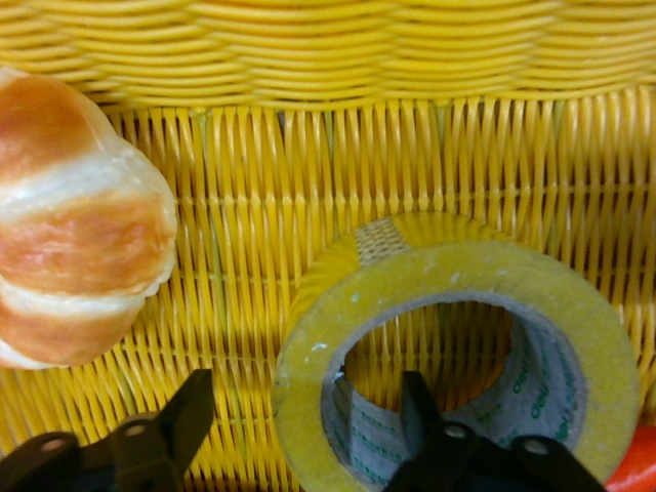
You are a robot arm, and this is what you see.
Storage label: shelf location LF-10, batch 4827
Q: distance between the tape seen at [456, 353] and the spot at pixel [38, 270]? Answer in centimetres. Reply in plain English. Around 15.4 cm, point to point.
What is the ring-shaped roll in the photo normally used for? Sealing boxes and packages
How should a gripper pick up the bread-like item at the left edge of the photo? Grip it gently around its sides so that it isn't squashed.
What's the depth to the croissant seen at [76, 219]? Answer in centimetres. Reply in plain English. It's 10.9 cm away.
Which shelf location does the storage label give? LF-10
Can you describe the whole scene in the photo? A golden-brown, croissant-like item and a roll of yellowish tape rest on a yellow woven surface. Part of a shiny red object shows at the lower right, and two black gripper fingers reach in from the bottom.
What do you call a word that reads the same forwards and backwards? A palindrome
